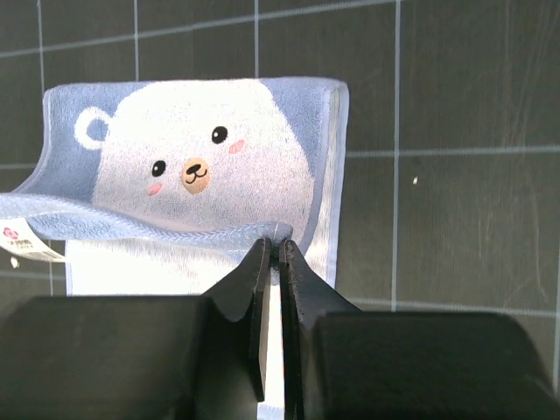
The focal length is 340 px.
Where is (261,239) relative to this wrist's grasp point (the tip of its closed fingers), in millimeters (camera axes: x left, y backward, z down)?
(6, 3, -5)

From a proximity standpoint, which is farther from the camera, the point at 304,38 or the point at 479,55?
the point at 304,38

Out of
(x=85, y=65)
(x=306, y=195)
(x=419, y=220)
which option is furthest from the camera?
(x=85, y=65)

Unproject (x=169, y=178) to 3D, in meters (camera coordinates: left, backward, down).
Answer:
(0.086, -0.261, -0.023)

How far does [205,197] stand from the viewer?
247mm

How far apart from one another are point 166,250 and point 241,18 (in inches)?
7.48

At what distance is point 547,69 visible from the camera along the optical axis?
0.712 feet

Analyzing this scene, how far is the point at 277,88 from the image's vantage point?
24.2 centimetres

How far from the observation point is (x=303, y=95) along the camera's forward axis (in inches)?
9.04

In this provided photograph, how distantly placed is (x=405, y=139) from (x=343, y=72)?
0.067m

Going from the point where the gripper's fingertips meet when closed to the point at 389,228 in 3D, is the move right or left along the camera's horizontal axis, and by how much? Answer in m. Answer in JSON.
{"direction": "right", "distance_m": 0.081}

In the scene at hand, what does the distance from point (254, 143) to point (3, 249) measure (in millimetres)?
291

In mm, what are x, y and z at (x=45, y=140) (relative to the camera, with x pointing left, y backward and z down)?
(193, -278, -57)

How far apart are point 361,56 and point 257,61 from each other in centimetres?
7.9

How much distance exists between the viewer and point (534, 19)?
0.713 feet

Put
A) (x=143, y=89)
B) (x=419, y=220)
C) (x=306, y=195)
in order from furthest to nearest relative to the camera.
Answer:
(x=143, y=89) → (x=419, y=220) → (x=306, y=195)

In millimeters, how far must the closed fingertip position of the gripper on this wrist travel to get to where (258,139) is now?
117

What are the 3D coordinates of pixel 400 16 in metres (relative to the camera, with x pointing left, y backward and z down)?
(-0.083, -0.237, -0.135)

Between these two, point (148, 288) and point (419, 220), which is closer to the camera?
point (419, 220)

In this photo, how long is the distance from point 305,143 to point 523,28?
15.8 cm

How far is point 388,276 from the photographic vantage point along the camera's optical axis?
0.249 m

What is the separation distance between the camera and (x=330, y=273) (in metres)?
0.254

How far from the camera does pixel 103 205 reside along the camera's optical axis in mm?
266

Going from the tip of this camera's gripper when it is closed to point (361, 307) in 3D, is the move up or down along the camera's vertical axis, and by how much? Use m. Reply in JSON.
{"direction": "down", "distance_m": 0.055}

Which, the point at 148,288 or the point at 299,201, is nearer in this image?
the point at 299,201

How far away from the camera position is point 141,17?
0.289m

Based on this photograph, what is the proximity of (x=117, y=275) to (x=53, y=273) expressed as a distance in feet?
0.322
